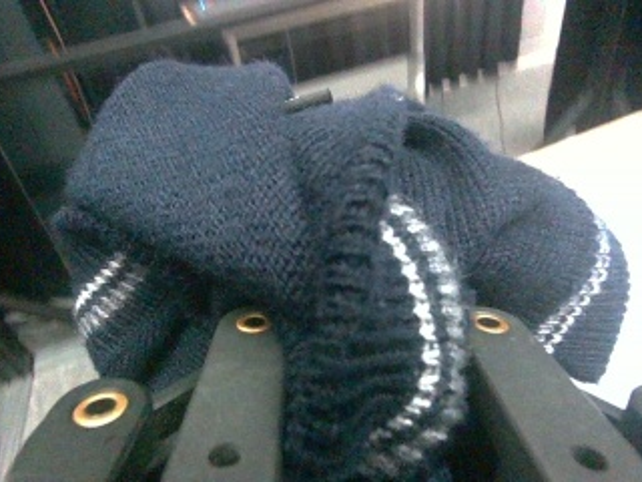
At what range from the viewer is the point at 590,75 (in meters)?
1.388

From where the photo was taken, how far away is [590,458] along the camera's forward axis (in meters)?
0.053

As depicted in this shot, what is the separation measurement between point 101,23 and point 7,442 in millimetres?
1238

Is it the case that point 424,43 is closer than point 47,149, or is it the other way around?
point 47,149

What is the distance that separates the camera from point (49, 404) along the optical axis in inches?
42.28

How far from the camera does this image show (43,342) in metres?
1.205

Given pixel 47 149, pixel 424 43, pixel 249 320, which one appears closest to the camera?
pixel 249 320

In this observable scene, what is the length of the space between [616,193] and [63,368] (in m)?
1.299

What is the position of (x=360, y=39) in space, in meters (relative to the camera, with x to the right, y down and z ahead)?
(0.149, -0.770, 1.659)

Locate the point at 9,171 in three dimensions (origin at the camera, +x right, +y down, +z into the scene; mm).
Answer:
(-657, -146, 882)

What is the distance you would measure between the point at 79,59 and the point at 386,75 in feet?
4.169

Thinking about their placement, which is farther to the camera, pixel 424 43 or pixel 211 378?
pixel 424 43

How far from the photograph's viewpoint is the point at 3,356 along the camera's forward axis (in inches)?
42.36

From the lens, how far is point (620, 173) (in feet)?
1.887

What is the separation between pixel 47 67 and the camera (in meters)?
0.803

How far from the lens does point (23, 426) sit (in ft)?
3.376

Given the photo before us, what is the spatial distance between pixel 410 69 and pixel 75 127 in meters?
1.286
